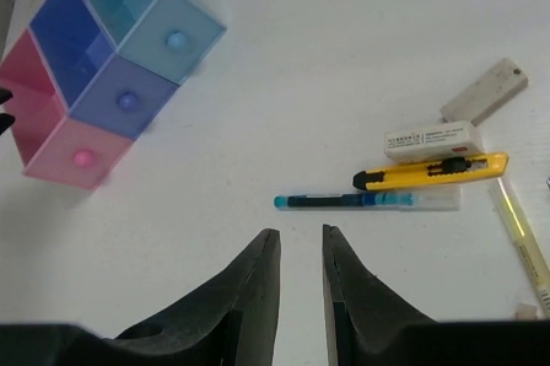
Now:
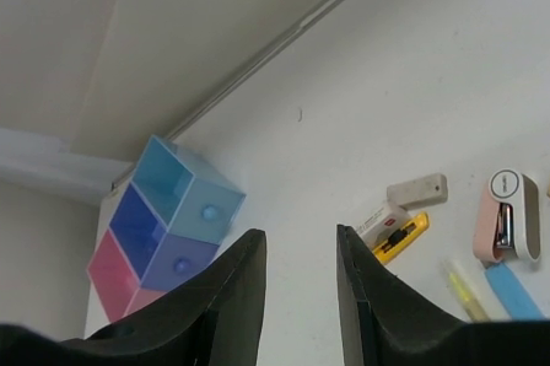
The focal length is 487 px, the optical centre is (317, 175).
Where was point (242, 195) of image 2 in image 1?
[222, 28]
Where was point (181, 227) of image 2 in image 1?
[134, 51]
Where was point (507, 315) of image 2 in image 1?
out of view
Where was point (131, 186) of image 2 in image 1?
out of view
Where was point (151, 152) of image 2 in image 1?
out of view
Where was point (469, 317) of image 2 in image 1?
[517, 254]
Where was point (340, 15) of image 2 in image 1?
out of view
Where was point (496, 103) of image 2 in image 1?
out of view
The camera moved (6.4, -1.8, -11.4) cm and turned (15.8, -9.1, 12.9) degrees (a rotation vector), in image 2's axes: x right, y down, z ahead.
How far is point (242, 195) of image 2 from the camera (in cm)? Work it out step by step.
Same point in image 1: (222, 28)
Lens distortion: small
With the camera's turn undone = (222, 28) rotated by (-15.8, 9.1, -12.9) degrees = (289, 182)
Parallax in x = 289 − 242 = 47 px
Pixels from centre = 289 − 317 = -28 px
Depth = (focal length × move right − pixels from centre × move ahead) / parallax = (487 × 6.4 − (-28) × (-11.4)) / 47 = (3116.8 − 319.2) / 47 = 2797.6 / 47 = 59.5 cm
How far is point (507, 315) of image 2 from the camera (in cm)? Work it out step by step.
Same point in image 1: out of view, so can't triangulate
Estimated depth ≈ 33.8 cm
